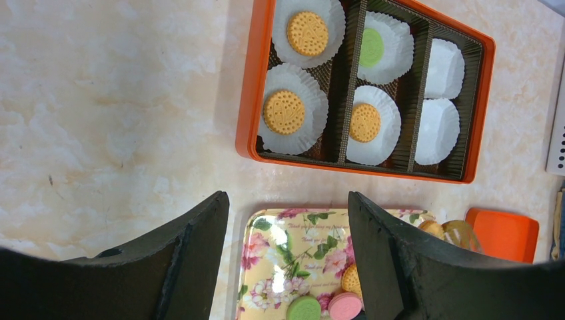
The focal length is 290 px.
Horizontal move in the image needed to bring the orange box located at (432, 25) to the floral tray located at (297, 257): left.
In image terms, the vertical direction the floral tray located at (297, 257) must move to reach the orange box located at (432, 25) is up.
The vertical direction in the picture that takes the pink cookie located at (346, 305) to the orange box located at (432, 25) is up.
Carrying the pink cookie located at (346, 305) to the orange box located at (432, 25) means a horizontal move to the right in the frame.
camera-frame move from the orange box located at (432, 25) to the green cookie located at (371, 43): 7.5 centimeters to the left, 2.1 centimeters down and 0.4 centimeters forward
